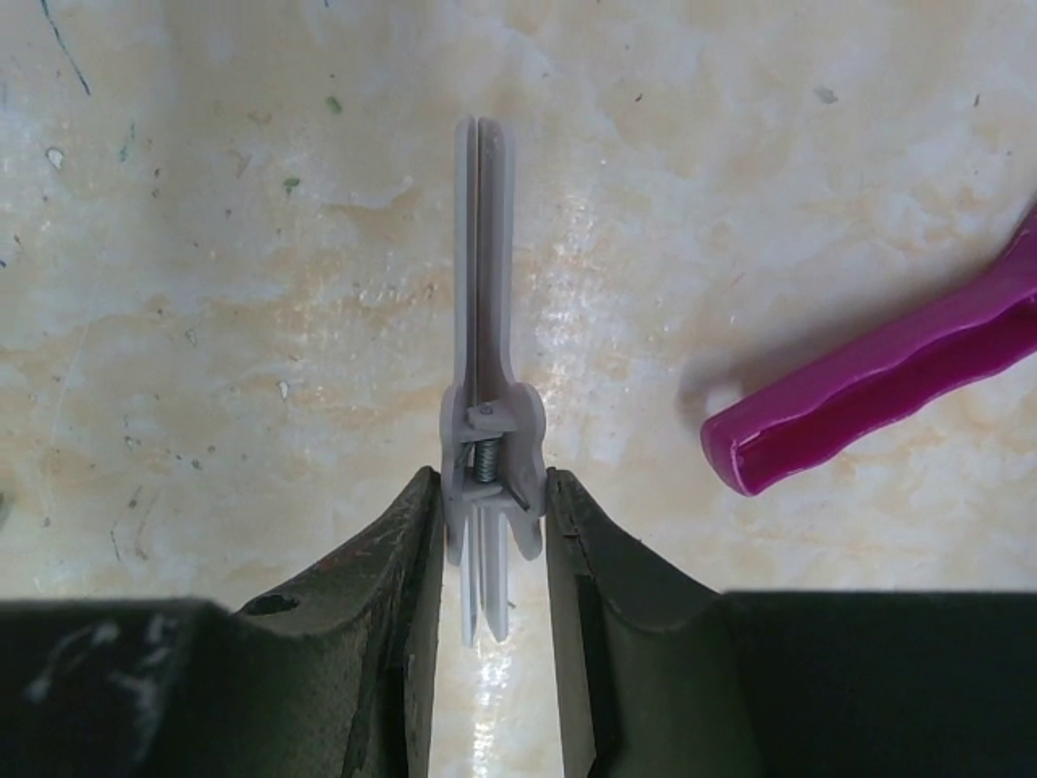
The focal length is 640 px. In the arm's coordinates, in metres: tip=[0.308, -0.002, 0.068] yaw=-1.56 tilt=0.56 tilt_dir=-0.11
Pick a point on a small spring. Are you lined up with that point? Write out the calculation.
Small spring: pixel (488, 449)
Where the gripper would land: (502, 480)
Offset right in the image ≈ -0.004 m
Offset up in the image ≈ 0.011 m
Image right, in the arm's axes = (cos(yaw), sin(yaw)) = (cos(-1.56), sin(-1.56)) = (0.011, -1.000)
Image up, in the arm's axes = (-sin(yaw), cos(yaw)) = (1.000, 0.011)
Move = offset right · image right + offset up · image up = -0.004 · (0.011, -1.000) + 0.011 · (1.000, 0.011) = (0.011, 0.004) m
Target = tip + move = (0.308, -0.002) + (0.011, 0.004) = (0.319, 0.002) m
Length of the move = √(0.011² + 0.004²) = 0.012 m
Lined up (within 0.02 m)? 0.012 < 0.02, so yes
